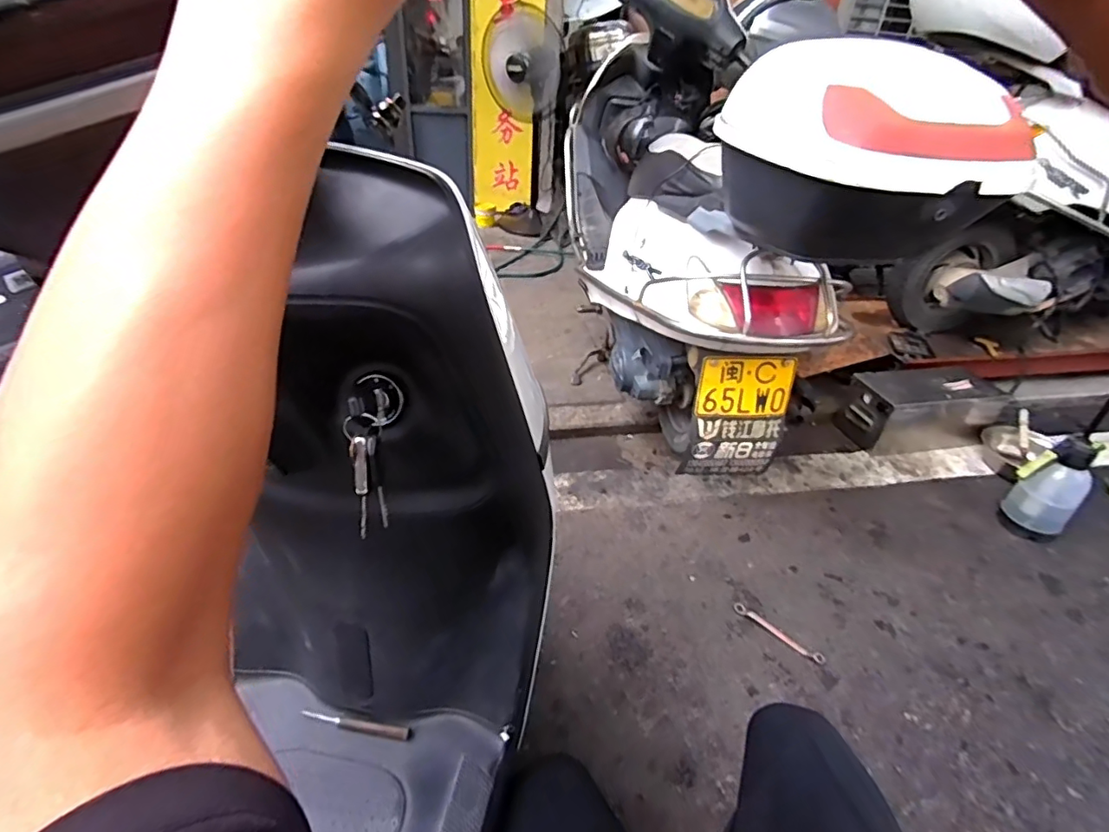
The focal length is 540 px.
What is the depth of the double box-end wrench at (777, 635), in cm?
111.3
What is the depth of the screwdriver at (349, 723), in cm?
61.6
